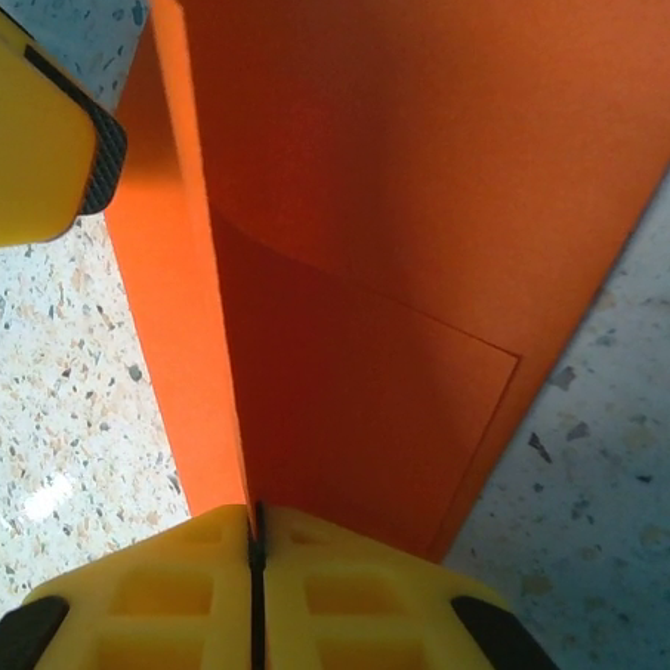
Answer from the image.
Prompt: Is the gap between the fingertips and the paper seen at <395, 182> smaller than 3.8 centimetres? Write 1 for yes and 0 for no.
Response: 0

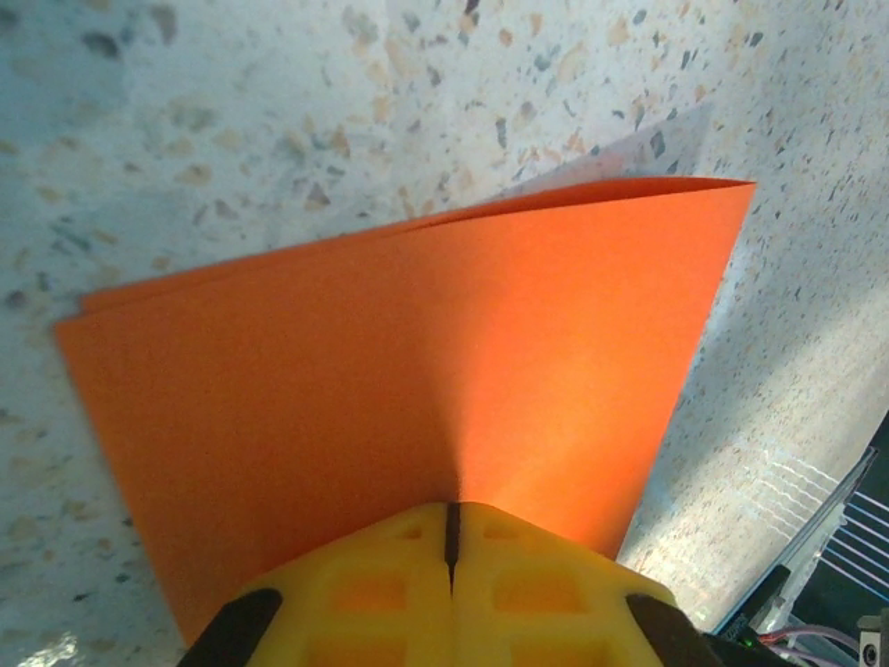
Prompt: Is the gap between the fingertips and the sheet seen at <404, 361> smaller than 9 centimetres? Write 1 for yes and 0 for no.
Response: 1

